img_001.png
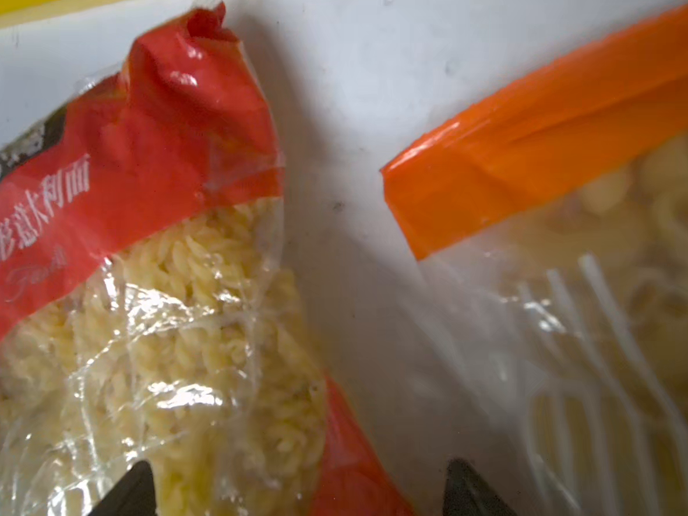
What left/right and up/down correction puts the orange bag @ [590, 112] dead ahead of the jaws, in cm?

5.6 cm right; 7.7 cm up

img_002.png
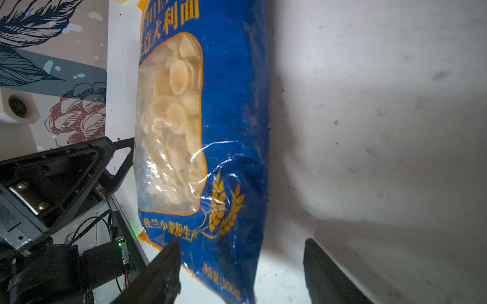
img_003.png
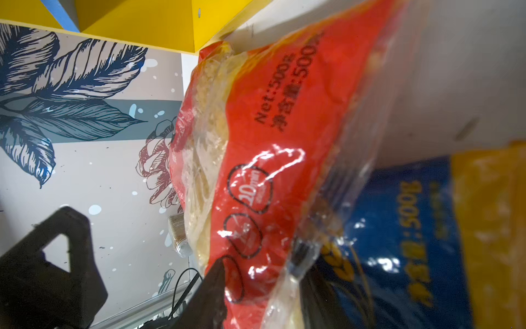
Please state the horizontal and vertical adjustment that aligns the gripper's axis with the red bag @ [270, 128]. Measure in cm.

0.3 cm right; 6.9 cm up

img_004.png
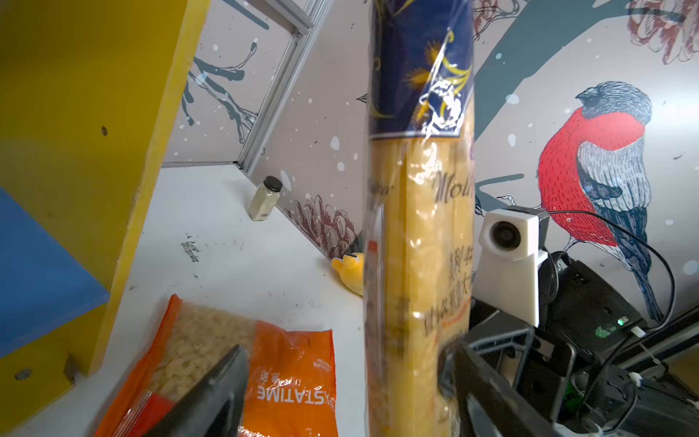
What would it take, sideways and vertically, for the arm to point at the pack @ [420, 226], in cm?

2.7 cm right; 4.3 cm up

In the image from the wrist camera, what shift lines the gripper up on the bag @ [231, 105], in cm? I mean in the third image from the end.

0.7 cm left; 6.6 cm up

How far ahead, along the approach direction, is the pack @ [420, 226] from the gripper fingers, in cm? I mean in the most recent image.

approx. 1.7 cm

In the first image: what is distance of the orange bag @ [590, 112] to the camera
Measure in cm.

approx. 7.6 cm

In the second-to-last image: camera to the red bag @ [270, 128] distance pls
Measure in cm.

approx. 6.6 cm

